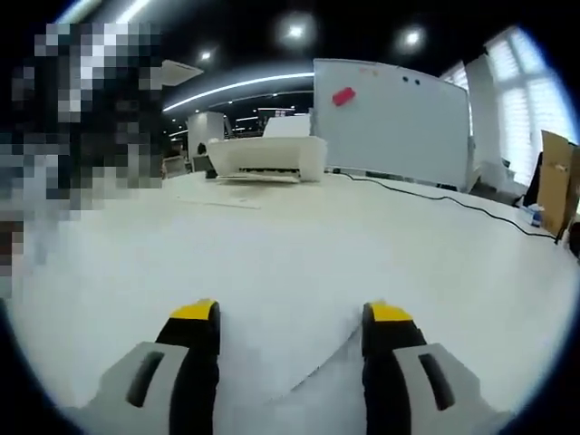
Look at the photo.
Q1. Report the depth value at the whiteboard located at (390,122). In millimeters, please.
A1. 737 millimeters

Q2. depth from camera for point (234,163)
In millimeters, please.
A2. 661 millimeters

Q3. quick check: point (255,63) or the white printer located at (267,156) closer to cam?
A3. The white printer located at (267,156)

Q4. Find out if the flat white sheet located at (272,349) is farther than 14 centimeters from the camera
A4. No

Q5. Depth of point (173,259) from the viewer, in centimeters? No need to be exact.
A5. 17 centimeters

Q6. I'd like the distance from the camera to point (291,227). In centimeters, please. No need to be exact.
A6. 26 centimeters

